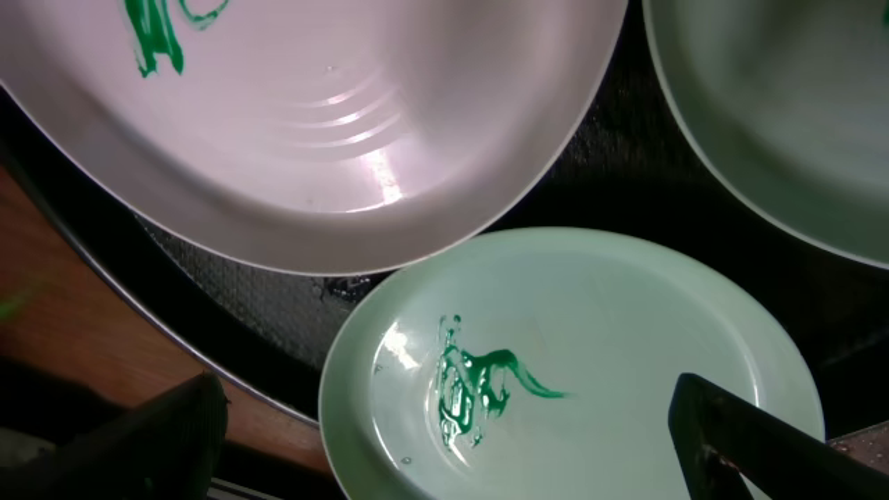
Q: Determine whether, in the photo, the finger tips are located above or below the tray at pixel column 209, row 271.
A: below
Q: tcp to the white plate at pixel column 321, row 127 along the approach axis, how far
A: 0.085 meters
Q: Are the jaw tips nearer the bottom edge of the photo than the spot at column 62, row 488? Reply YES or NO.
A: NO
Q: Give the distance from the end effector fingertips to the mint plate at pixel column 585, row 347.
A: 0.099 meters
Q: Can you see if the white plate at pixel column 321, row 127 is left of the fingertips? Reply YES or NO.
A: YES
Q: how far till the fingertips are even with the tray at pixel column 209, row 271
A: 0.106 meters
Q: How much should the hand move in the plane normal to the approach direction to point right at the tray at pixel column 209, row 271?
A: 0.104 meters to the left and 0.022 meters down
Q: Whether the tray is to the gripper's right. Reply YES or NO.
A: NO
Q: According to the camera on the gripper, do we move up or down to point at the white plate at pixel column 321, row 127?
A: up
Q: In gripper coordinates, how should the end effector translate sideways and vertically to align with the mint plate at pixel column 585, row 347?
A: 0.056 meters to the right and 0.037 meters down
